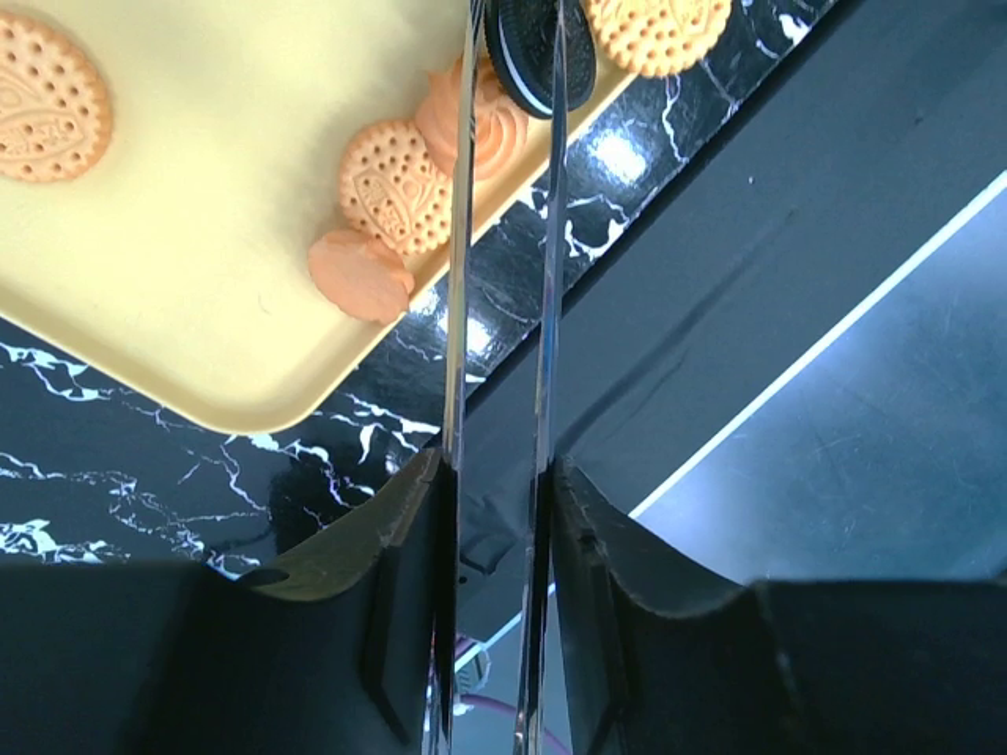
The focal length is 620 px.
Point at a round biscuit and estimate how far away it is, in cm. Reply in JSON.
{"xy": [655, 38], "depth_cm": 20.5}
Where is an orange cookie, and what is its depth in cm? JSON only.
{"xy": [54, 95], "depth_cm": 18.6}
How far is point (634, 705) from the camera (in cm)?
6.2
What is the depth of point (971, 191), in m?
0.29
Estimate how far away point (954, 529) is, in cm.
43.7
